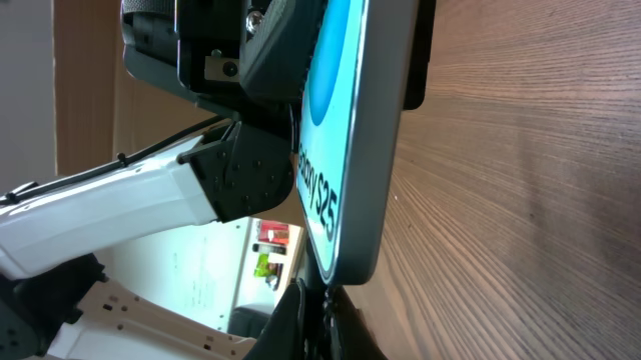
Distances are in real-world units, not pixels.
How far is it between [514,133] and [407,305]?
8.91 inches

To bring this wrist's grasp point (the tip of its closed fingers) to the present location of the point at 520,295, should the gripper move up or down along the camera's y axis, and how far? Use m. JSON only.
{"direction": "down", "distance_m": 0.048}

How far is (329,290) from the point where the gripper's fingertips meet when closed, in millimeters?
13

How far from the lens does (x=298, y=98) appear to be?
0.11 metres

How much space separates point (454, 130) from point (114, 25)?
81.9 cm

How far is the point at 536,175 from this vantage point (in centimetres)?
23.7

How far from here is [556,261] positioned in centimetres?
20.9

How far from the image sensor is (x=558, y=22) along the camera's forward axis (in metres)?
0.25

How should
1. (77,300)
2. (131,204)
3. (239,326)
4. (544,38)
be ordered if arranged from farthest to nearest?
(239,326)
(77,300)
(544,38)
(131,204)

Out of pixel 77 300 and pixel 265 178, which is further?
pixel 77 300

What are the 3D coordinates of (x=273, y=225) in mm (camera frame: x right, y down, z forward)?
(-308, 330, 2313)

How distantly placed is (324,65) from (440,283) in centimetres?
31.1

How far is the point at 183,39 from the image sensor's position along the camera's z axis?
12.4cm

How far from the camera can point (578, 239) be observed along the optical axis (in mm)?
197

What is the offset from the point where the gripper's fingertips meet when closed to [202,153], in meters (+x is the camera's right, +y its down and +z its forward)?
(-0.075, -0.052, 0.118)

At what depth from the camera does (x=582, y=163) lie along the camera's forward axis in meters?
0.20

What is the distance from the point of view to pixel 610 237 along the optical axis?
0.591 feet

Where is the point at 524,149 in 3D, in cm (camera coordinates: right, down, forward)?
(16.3, -2.3, 25.4)

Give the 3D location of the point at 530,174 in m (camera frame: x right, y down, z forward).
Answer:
(0.161, -0.004, 0.244)

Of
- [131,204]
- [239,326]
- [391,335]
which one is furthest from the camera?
[239,326]

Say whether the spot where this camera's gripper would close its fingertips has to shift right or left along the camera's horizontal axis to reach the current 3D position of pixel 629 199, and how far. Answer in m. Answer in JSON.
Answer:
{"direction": "right", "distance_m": 0.169}

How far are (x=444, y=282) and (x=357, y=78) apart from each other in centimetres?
32.2

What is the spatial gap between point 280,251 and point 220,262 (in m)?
0.53

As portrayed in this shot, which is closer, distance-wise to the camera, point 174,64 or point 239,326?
point 174,64

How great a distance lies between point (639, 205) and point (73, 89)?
104.3 cm

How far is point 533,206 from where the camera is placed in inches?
9.24
